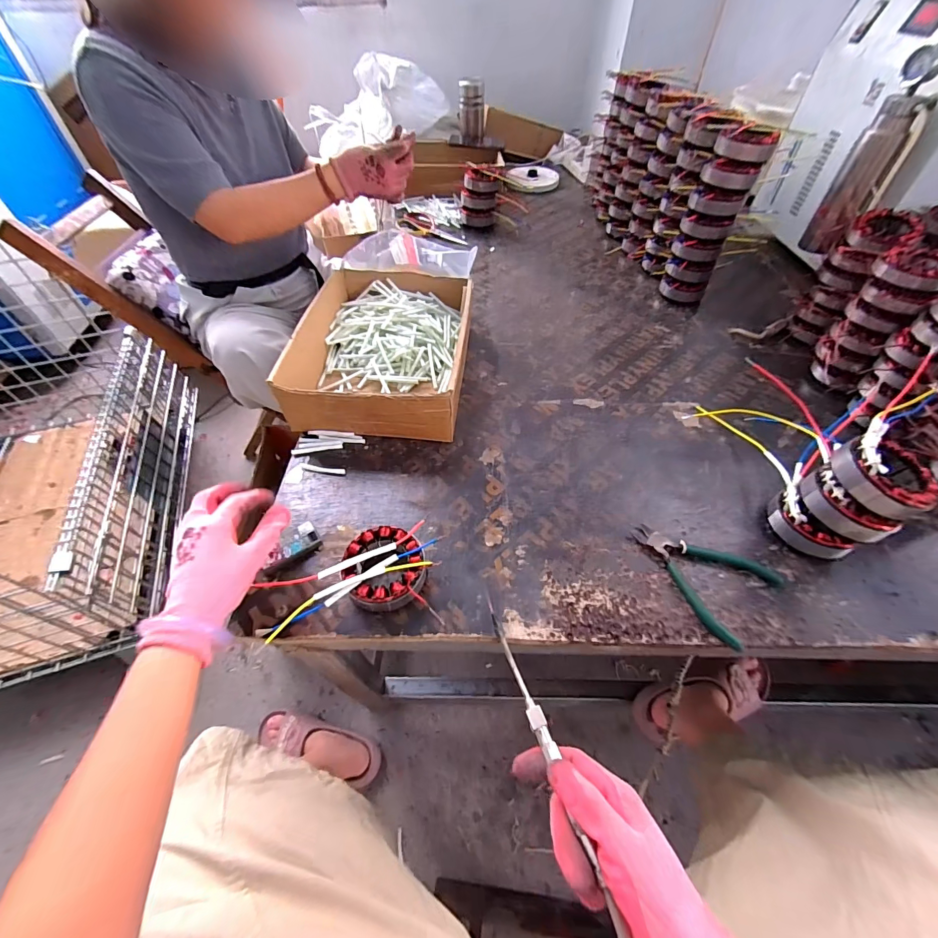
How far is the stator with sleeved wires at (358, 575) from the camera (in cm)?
42.9
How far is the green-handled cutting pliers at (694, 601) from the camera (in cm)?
45.3
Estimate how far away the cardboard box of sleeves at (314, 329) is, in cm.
64.8
